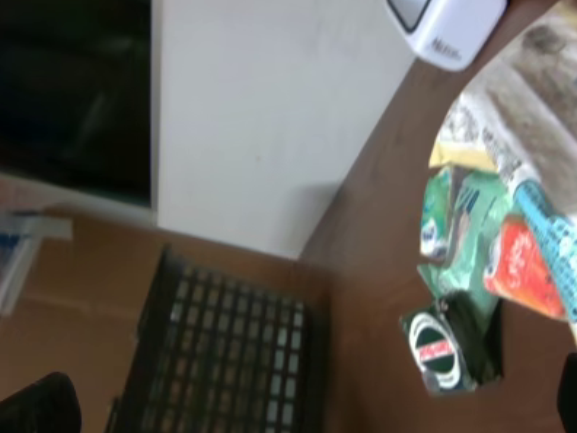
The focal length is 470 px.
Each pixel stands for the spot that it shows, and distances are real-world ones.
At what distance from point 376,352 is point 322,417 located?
18.4 cm

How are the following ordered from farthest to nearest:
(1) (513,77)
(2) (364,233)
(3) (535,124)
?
(2) (364,233) > (1) (513,77) > (3) (535,124)

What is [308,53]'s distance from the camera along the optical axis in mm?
673

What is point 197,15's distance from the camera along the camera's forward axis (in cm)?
65.1

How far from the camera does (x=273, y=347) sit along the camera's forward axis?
26.85 inches

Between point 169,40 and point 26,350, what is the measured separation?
67.0 cm

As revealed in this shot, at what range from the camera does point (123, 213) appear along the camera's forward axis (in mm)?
1149

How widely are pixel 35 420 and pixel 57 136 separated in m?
1.267

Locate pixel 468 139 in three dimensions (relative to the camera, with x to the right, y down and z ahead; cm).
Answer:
(10.6, -4.5, 27.4)

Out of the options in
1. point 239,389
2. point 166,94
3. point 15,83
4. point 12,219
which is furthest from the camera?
point 15,83

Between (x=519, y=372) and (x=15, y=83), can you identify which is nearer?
(x=519, y=372)

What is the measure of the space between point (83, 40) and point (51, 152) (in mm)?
392

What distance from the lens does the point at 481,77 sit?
10.31 inches

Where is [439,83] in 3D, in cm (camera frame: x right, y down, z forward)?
(17.4, -15.3, 54.2)

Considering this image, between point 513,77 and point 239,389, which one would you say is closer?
point 513,77

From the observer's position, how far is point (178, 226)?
1139 millimetres

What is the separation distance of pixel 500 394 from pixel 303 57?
1.721ft

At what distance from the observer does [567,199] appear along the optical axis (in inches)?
7.53

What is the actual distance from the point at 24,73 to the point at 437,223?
4.121ft

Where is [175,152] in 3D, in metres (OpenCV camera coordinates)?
(-0.212, -0.120, 0.905)

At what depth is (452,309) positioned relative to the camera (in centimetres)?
31.6

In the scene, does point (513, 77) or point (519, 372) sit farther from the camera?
point (519, 372)

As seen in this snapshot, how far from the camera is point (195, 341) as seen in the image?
649 millimetres
